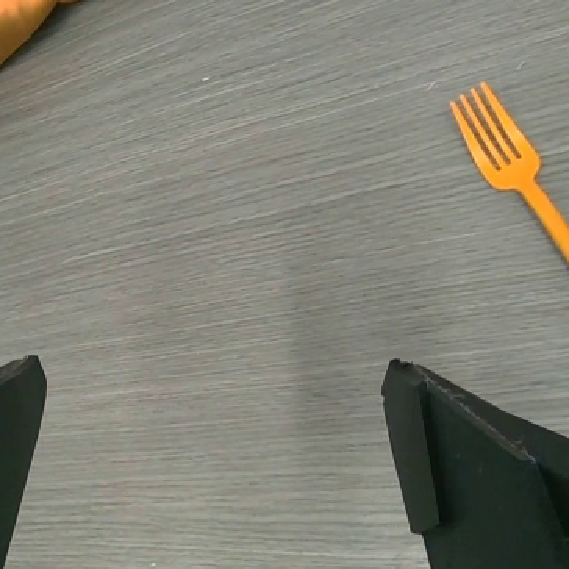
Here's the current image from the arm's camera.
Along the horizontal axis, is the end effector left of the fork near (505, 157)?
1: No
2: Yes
2
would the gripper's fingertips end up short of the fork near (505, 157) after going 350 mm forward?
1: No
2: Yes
1
